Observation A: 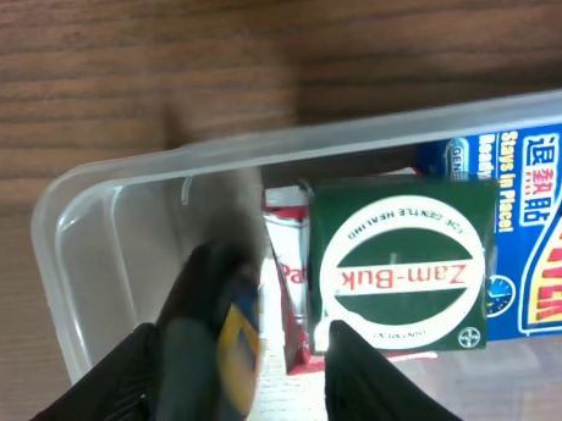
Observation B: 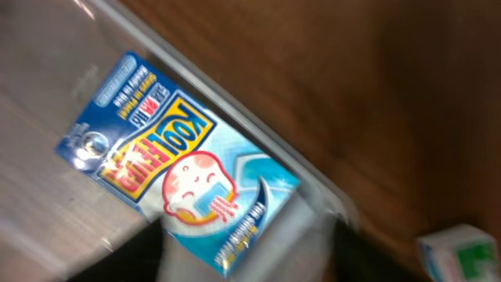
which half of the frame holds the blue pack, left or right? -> left
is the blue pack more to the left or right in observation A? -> right
